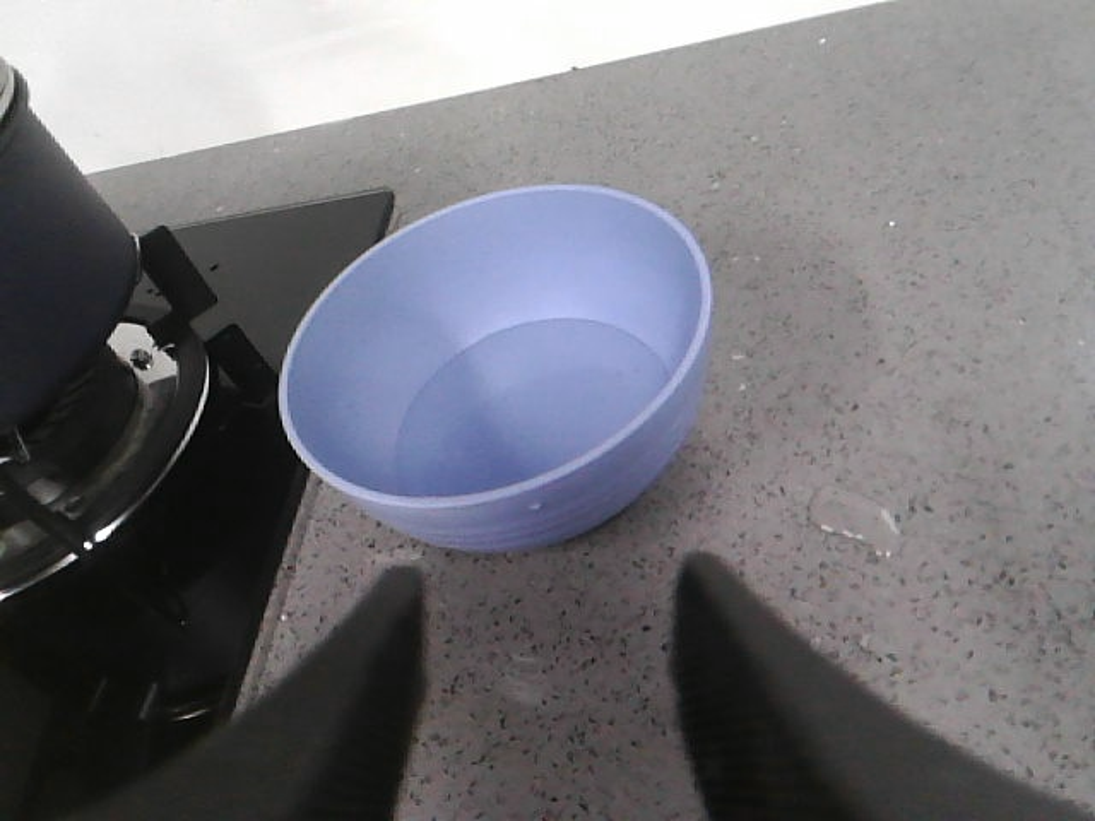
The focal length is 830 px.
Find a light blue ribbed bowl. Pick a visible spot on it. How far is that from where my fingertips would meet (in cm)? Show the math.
Where the fingertips would meet: at (558, 620), depth ≈ 11.7 cm
Light blue ribbed bowl: at (491, 380), depth ≈ 34.5 cm
Ahead = object depth - fingertip depth = 34.5 - 11.7 = 22.8 cm
Right of the fingertips ≈ -2.6 cm
Down from the fingertips ≈ -3.7 cm
Total distance = sqrt(ahead^2 + right^2 + down^2) = sqrt(22.8^2 + (-2.6)^2 + (-3.7)^2) = 23.2 cm
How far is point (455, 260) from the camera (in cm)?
33.9
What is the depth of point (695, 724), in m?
0.106
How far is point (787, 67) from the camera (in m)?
0.473
